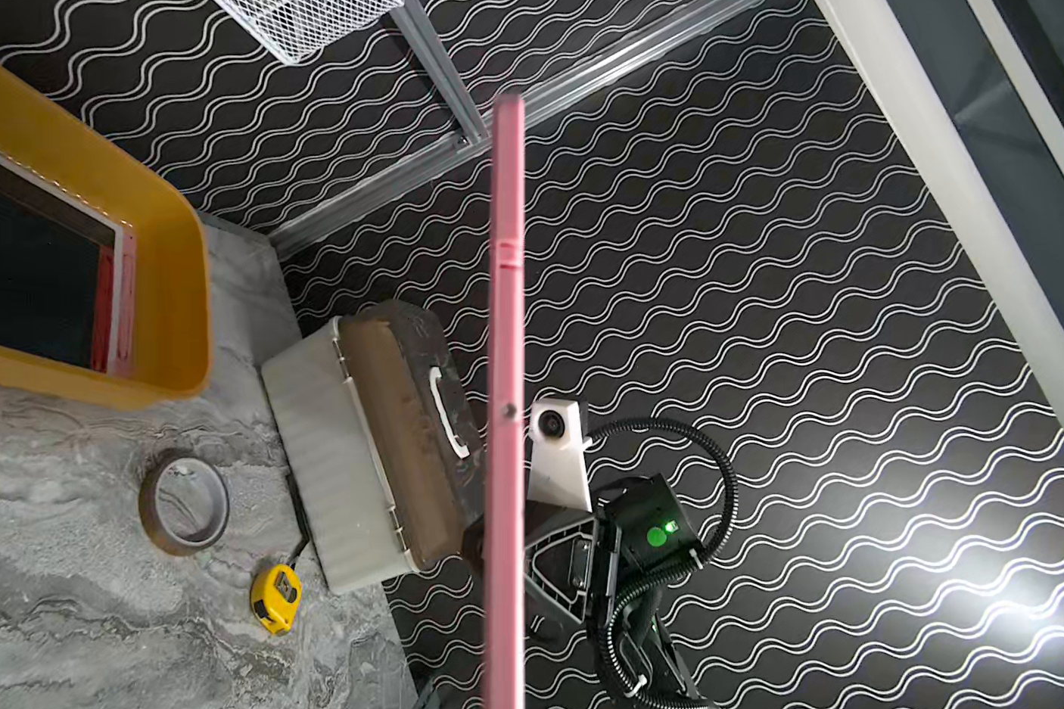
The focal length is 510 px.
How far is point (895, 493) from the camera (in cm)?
65.5
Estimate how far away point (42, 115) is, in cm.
42.9
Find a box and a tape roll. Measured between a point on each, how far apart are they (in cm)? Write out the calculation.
Box: pixel (172, 300), depth ~ 52.4 cm
Tape roll: pixel (184, 507), depth ~ 48.1 cm
Difference in the image plane ~ 19.1 cm
Depth difference = 52.4 - 48.1 = 4.3 cm
Straight-line distance = sqrt(difference in the image plane**2 + depth difference**2) = sqrt(19.1**2 + 4.3**2) = 19.6 cm
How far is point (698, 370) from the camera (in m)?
0.724
